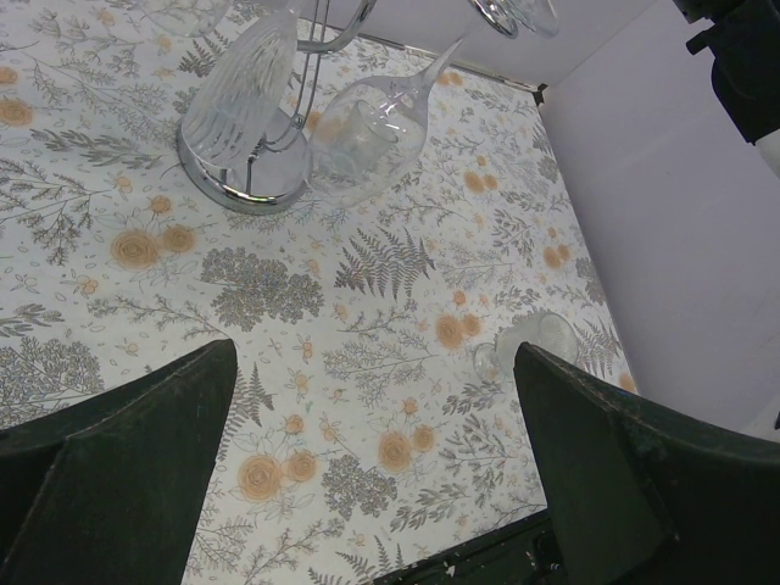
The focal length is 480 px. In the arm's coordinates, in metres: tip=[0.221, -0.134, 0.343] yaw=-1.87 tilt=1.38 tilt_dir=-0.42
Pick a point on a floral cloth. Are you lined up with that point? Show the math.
Floral cloth: pixel (369, 453)
Spot straight below the gripper: (169, 463)
Error right in the image ~ 0.190 m
Error up in the image ~ 0.024 m
Image right, in the arm's axes = (cos(yaw), sin(yaw)) = (cos(-1.87), sin(-1.87)) = (-0.295, -0.956)
Image up, in the arm's axes = (-sin(yaw), cos(yaw)) = (0.956, -0.295)
Move = error right * image right + error up * image up = 0.190 * (-0.295, -0.956) + 0.024 * (0.956, -0.295) = (-0.033, -0.189) m
Goal = tip + move = (0.221, -0.134) + (-0.033, -0.189) = (0.188, -0.323) m
Length of the move = sqrt((-0.033)**2 + (-0.189)**2) = 0.192 m
Lined up (within 0.02 m)? 0.192 >= 0.02, so no
